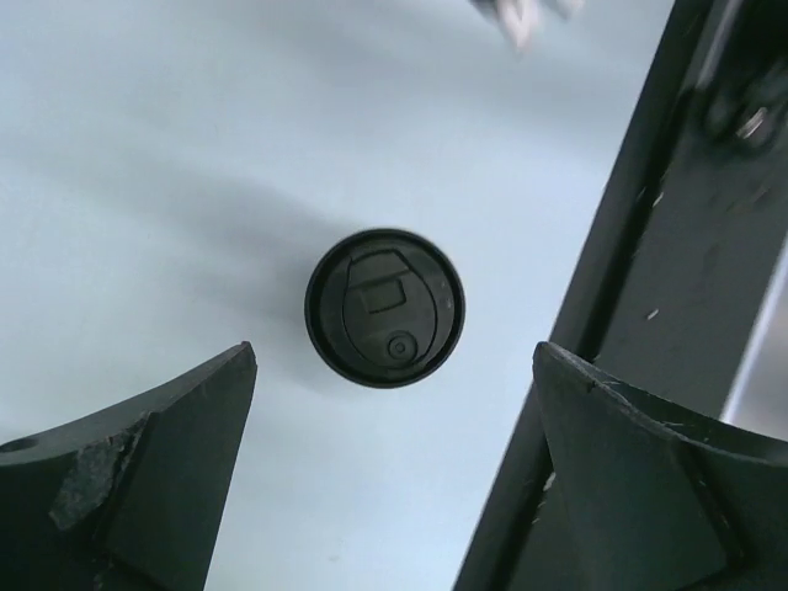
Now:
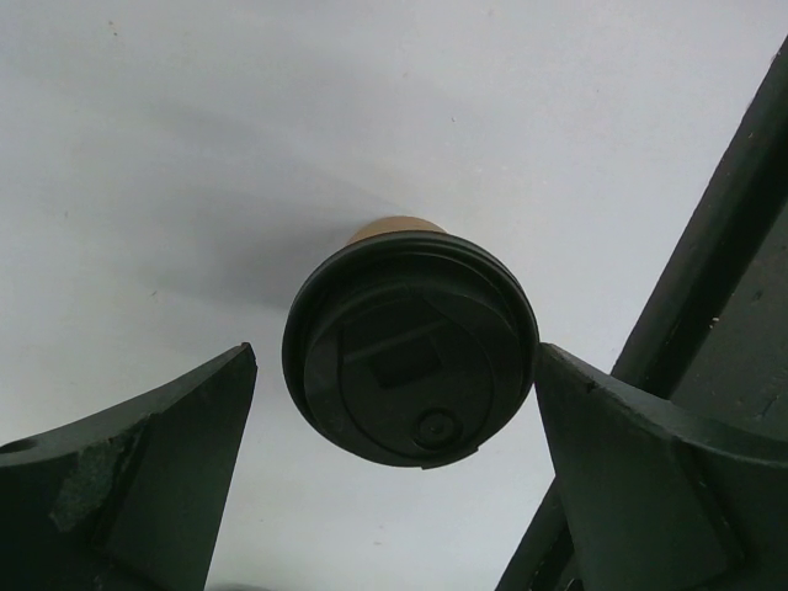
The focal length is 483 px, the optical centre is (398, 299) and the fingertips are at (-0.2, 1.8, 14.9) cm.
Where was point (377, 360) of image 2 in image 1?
[367, 292]
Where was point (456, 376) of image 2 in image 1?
[415, 309]
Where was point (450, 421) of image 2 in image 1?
[409, 344]
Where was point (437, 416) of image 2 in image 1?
[401, 339]
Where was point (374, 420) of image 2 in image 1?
[361, 336]
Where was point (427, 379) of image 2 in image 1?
[397, 310]
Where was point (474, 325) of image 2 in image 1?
[427, 275]
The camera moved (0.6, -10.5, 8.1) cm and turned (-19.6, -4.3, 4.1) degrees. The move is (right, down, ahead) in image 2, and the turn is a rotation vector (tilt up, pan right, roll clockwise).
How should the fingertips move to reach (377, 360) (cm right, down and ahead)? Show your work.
Match in image 1: (367, 292)
Lens distortion: small
Without the rotation = (367, 292) rotated by (19.6, 4.3, -4.1) degrees = (396, 120)
Disparity in y = 120 - 360 = -240 px
Pixels from centre = 120 - 299 = -179 px
Depth = (focal length * move down - pixels from centre * move ahead) / disparity = (483 * (-10.5) - (-179) * 8.1) / (-240) = (-5071.5 - (-1449.9)) / (-240) = -3621.6 / (-240) = 15.1 cm
Right of the camera = (x - centre x) * depth / focal length = (377 - 398) * 15.1 / 483 = -0.7 cm
Down from the camera = (y - centre y) * depth / focal length = (360 - 299) * 15.1 / 483 = 1.9 cm
From the fingertips = (right, down, depth) - fingertips = (-0.7, 1.9, 15.1) - (-0.2, 1.8, 14.9) = (-0.5, 0.1, 0.2) cm
If I closed now, would that point be between the fingertips? yes
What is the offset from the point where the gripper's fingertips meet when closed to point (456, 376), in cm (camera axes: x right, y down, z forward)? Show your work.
Match in image 1: (415, 309)
Lens distortion: small
Without the rotation = (415, 309) rotated by (19.6, 4.3, -4.1) degrees = (448, 135)
Disparity in y = 135 - 376 = -241 px
Pixels from centre = 135 - 299 = -164 px
Depth = (focal length * move down - pixels from centre * move ahead) / disparity = (483 * (-10.5) - (-164) * 8.1) / (-241) = (-5071.5 - (-1328.4)) / (-241) = -3743.1 / (-241) = 15.5 cm
Right of the camera = (x - centre x) * depth / focal length = (456 - 398) * 15.5 / 483 = 1.9 cm
Down from the camera = (y - centre y) * depth / focal length = (376 - 299) * 15.5 / 483 = 2.5 cm
From the fingertips = (right, down, depth) - fingertips = (1.9, 2.5, 15.5) - (-0.2, 1.8, 14.9) = (2.1, 0.7, 0.6) cm
If I closed now, would that point be between the fingertips? maybe
